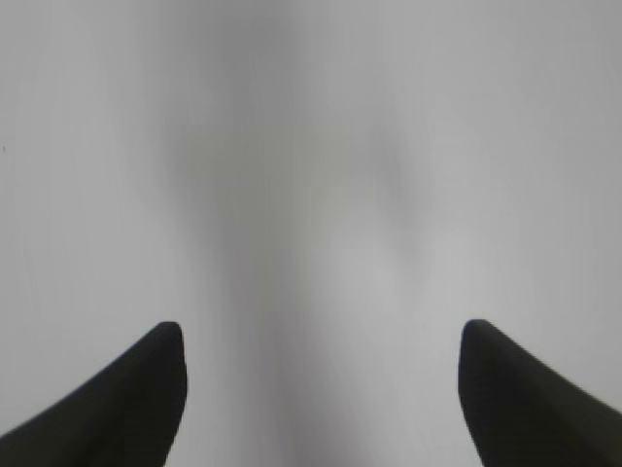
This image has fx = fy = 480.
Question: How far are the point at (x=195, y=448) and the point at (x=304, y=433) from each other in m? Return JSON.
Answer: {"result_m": 0.072}

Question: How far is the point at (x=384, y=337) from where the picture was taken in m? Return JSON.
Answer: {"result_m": 0.281}

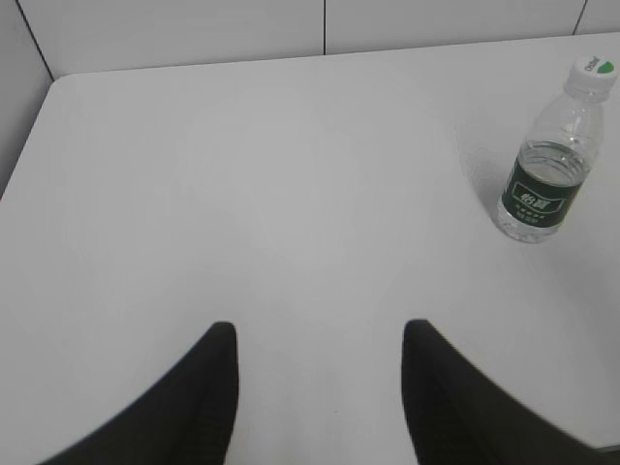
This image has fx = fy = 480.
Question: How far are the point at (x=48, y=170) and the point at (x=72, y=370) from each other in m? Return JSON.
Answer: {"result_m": 0.269}

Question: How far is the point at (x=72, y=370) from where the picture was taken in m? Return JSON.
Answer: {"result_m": 0.388}

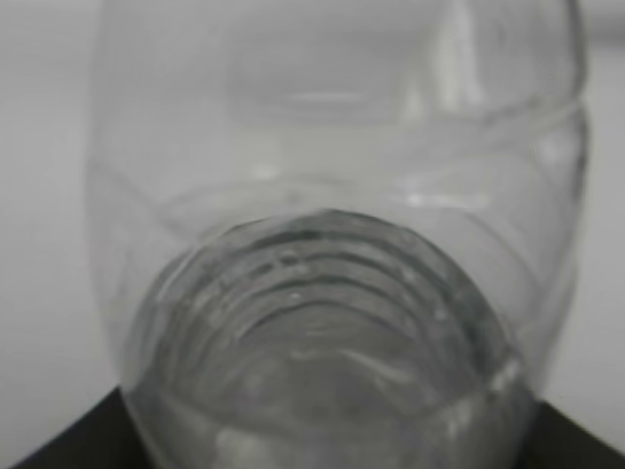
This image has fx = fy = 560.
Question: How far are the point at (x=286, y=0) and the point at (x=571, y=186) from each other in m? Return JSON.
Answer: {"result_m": 0.229}

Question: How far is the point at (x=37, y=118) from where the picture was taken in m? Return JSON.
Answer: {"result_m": 0.294}

